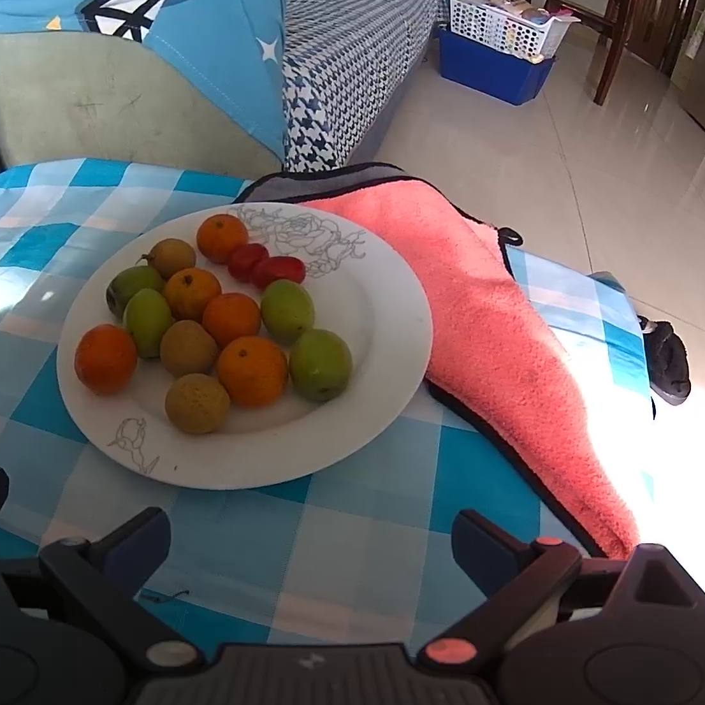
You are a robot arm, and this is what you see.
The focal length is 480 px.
[request] In the photo, does the pink towel at pixel (495,355) lie right or left of the orange at pixel (251,369)?
[reply] Right
[request] Seen in the photo, is the big white plate at pixel (368,297) positioned left or right of the orange at pixel (251,369)?
[reply] Right
[request] Reply with right or left: which side of the green fruit at pixel (322,357) is the pink towel at pixel (495,355) on in the image?
[reply] Right
